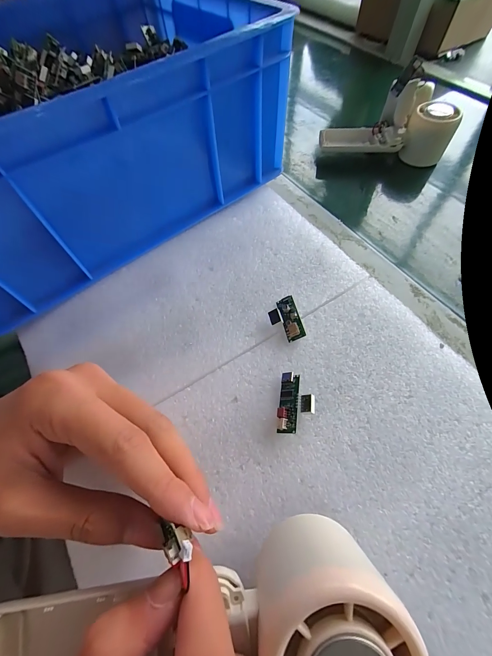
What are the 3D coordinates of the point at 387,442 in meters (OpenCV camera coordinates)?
(0.088, 0.071, 0.174)

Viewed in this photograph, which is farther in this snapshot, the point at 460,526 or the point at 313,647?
the point at 460,526

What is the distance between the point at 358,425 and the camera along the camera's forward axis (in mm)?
180

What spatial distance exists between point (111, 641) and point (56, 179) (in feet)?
0.787

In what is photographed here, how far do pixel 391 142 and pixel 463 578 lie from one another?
0.434 meters

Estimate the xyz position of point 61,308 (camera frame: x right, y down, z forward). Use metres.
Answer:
(-0.157, -0.017, 0.238)

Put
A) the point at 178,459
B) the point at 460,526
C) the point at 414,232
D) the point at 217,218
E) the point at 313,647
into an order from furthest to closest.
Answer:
the point at 414,232 → the point at 217,218 → the point at 460,526 → the point at 178,459 → the point at 313,647

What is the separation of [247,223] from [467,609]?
0.302 metres

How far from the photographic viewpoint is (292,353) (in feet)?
0.674

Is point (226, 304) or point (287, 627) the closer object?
point (287, 627)

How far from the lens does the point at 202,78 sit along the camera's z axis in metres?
0.191

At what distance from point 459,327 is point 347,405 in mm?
147

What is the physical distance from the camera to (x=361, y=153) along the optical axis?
0.375 meters

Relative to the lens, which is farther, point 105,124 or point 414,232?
point 414,232

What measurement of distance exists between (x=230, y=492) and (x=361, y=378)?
0.114m

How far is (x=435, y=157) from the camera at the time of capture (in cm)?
36.5

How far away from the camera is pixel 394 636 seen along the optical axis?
9.3 centimetres

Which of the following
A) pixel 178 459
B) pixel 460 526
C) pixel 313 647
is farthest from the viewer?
pixel 460 526

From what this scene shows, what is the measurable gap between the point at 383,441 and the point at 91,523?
0.529 feet

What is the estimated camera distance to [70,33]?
12.22 inches

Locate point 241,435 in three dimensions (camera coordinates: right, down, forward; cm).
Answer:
(-0.3, 7.0, 18.0)

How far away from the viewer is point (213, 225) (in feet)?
0.919

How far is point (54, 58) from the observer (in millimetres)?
247
